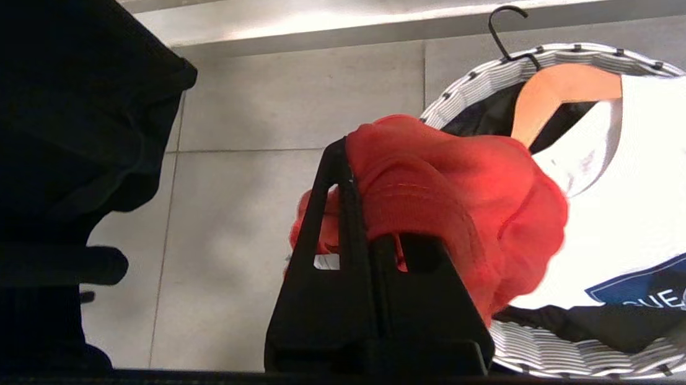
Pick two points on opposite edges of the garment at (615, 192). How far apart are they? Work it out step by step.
Physical size ≈ 21.4 cm
Endpoints: (615, 100), (615, 303)
Apparent size = 303 - 100 = 203 px
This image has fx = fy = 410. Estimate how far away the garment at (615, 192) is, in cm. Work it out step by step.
Distance from the camera = focal length · physical size / apparent size = 410 · 21.4 / 203 = 43.2 cm
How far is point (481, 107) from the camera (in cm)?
54.5
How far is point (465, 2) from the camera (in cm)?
74.4
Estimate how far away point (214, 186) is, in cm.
100.6
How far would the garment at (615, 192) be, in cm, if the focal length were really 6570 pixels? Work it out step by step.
Distance from the camera = focal length · physical size / apparent size = 6570 · 21.4 / 203 = 692.6 cm
